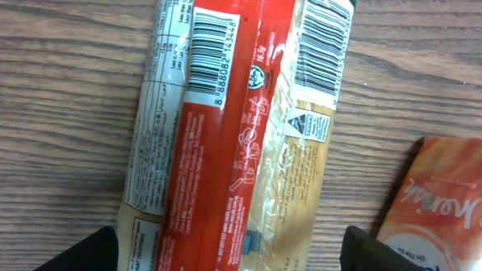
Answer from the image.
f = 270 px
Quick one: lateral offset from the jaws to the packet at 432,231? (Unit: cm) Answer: 9.1 centimeters to the right, more or less.
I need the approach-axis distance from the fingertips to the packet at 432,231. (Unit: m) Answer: Something like 0.016 meters.
